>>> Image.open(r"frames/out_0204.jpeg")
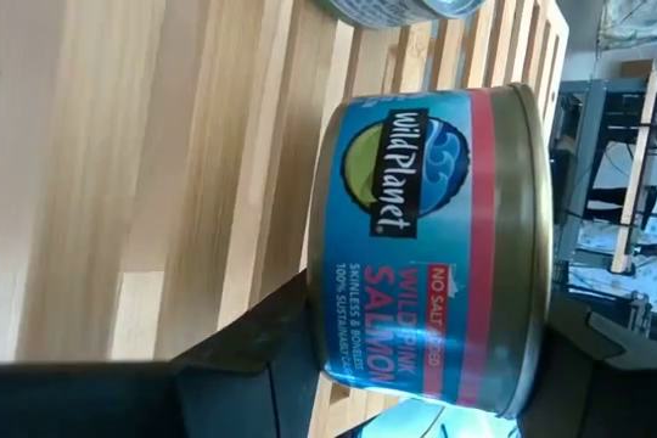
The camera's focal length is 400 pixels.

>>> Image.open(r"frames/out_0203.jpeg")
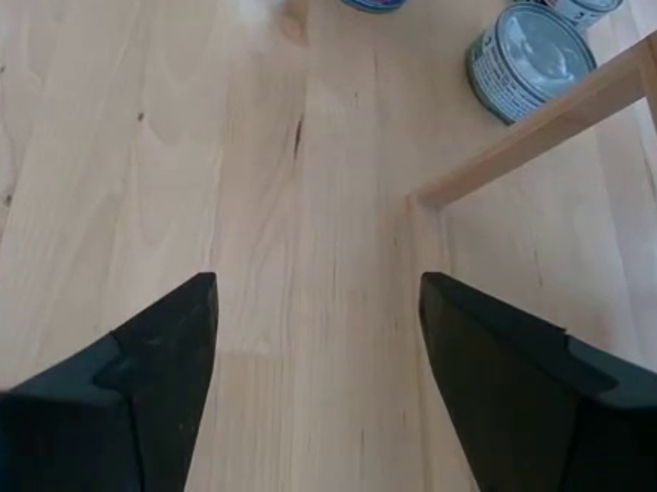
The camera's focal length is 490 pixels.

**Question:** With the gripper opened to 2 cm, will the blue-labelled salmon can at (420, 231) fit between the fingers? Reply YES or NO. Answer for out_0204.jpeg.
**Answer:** NO

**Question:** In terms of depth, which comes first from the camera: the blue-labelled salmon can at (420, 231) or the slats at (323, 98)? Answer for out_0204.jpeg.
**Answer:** Going with the blue-labelled salmon can.

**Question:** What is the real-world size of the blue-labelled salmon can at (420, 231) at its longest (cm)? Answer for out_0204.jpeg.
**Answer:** Maybe 6.3 cm.

